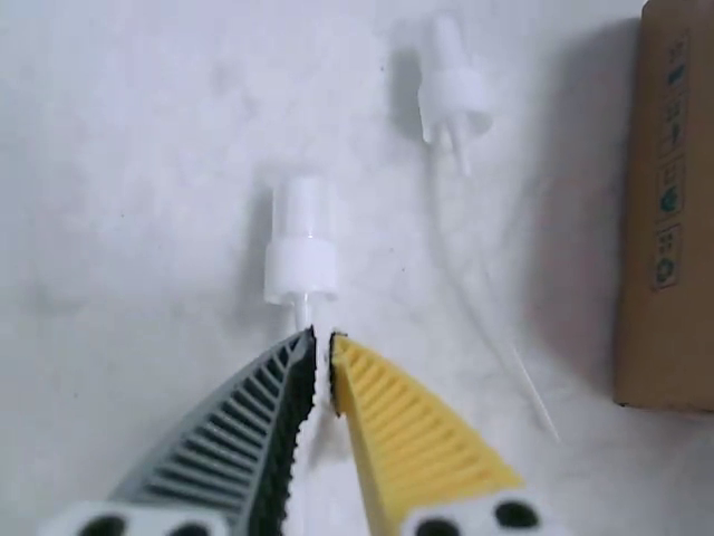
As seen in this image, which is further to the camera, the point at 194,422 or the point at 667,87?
the point at 667,87

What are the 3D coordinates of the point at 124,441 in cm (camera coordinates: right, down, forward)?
(-6.9, 5.1, 14.9)

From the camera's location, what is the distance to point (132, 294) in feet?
0.523

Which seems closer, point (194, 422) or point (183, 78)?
point (194, 422)

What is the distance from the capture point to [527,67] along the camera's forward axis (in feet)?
0.629

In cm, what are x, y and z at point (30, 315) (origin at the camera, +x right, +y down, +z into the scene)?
(-10.0, 1.4, 15.5)

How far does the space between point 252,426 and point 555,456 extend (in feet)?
0.352

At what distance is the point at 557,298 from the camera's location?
171mm

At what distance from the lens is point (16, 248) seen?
0.524 ft

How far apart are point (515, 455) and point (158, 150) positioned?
0.154m

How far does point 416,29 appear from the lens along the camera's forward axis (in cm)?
19.2

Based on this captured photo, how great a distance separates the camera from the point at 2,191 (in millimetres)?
164

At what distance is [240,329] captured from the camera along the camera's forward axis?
160 millimetres

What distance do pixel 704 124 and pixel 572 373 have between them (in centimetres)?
8.3

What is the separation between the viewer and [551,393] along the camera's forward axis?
163 millimetres

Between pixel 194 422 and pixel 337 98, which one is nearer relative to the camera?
pixel 194 422

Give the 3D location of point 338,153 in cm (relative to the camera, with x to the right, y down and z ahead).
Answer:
(-0.7, -4.1, 17.7)

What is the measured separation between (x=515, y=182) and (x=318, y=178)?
0.070 m

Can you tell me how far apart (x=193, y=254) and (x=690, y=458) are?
0.174 m

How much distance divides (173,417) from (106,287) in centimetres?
4.6

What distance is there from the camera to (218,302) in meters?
0.161
